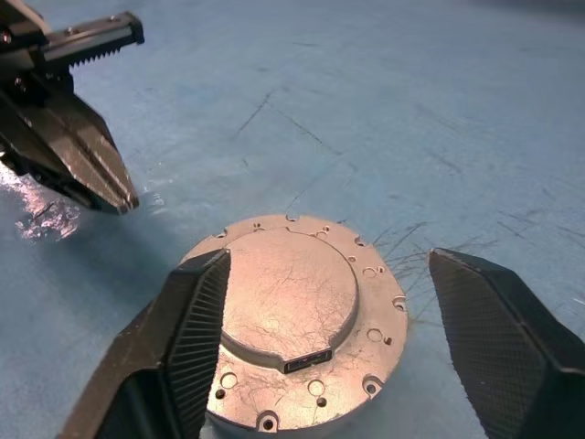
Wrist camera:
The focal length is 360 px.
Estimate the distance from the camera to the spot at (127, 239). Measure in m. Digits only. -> 0.214
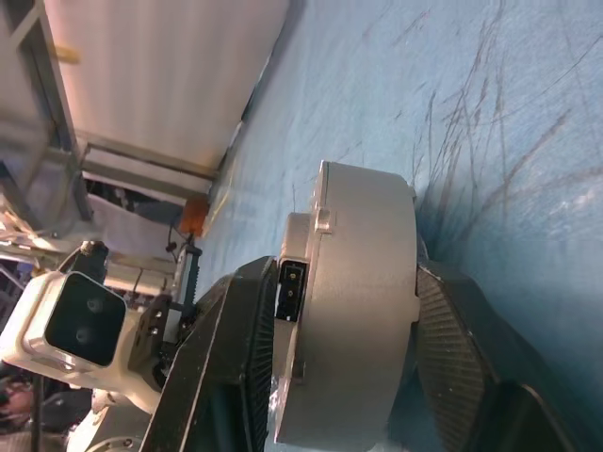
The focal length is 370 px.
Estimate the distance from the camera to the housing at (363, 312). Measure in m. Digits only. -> 0.090
